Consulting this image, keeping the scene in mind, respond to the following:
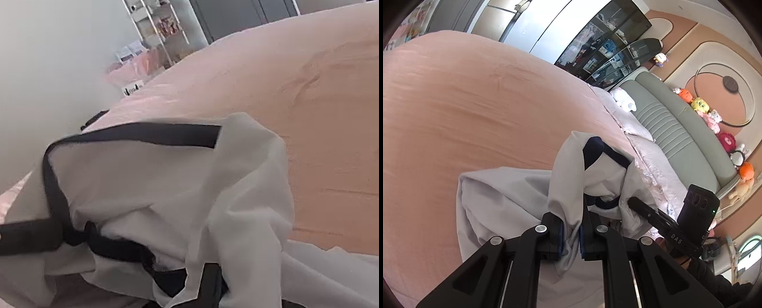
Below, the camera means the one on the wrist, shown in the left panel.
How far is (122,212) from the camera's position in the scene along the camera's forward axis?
0.174 metres

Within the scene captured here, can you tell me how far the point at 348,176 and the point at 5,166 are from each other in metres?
1.950

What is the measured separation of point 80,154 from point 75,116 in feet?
6.964

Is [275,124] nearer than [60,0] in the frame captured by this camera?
Yes

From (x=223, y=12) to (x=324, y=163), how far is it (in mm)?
2712

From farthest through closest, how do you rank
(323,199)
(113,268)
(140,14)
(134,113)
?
(140,14) → (134,113) → (323,199) → (113,268)

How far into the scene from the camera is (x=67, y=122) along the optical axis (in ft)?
7.019

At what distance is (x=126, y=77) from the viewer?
7.557ft

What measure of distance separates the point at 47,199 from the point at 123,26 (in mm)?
2493

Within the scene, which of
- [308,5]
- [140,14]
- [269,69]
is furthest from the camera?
[140,14]

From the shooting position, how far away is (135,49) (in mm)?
2408

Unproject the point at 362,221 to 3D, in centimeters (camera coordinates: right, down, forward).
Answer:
(13.2, 5.1, 24.6)

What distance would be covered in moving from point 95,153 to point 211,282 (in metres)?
0.107

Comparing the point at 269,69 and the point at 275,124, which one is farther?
the point at 269,69

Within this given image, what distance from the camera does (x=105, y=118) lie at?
3.212 ft

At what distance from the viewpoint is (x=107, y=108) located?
7.702 ft

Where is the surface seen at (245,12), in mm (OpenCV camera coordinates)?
(413, -1133, 2669)

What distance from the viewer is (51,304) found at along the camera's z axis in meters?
0.185

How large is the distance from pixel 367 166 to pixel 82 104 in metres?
2.129

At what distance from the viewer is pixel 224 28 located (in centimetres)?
286.4

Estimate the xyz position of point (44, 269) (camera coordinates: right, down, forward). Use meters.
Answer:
(-0.080, 0.060, 0.176)

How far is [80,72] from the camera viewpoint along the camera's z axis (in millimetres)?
2215

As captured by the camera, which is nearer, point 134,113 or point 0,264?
point 0,264
